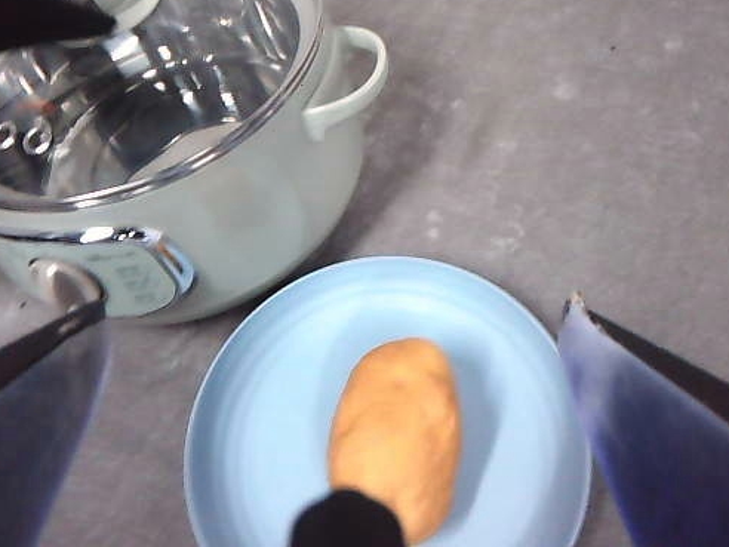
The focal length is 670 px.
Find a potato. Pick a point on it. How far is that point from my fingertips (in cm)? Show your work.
Where the fingertips would meet: at (335, 317), depth: about 13.4 cm
Potato: at (396, 430), depth: about 29.6 cm
Forward = object depth - fingertip depth = 29.6 - 13.4 = 16.2 cm
Right of the fingertips: about 2.7 cm
Down from the fingertips: about 8.1 cm
Distance = sqrt(forward^2 + right^2 + down^2) = sqrt(16.2^2 + 2.7^2 + 8.1^2) = 18.3 cm
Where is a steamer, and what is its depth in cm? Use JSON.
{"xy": [280, 193], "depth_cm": 36.4}
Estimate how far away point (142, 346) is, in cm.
42.0
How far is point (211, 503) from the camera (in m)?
0.337
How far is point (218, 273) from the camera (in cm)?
36.8
